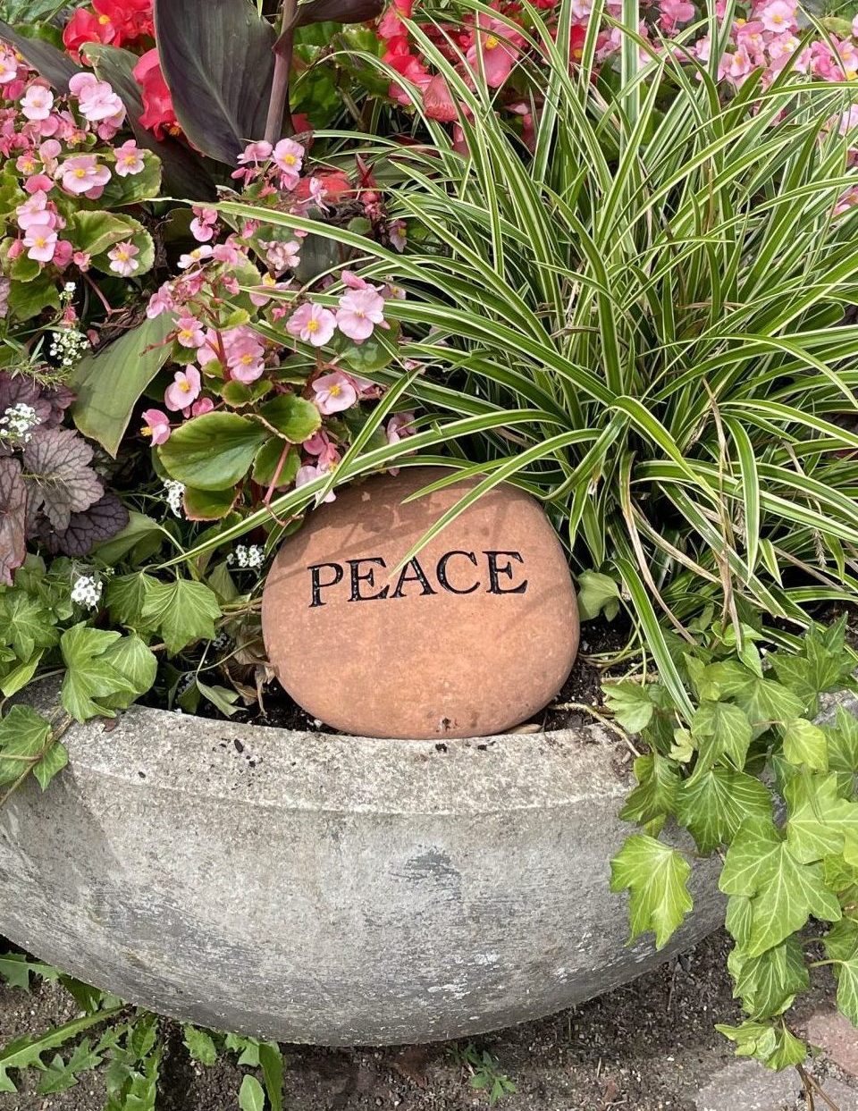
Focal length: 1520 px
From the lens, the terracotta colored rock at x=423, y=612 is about ninety-five centimetres away.
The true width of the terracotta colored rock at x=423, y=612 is seventeen centimetres.
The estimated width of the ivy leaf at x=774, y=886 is six centimetres.
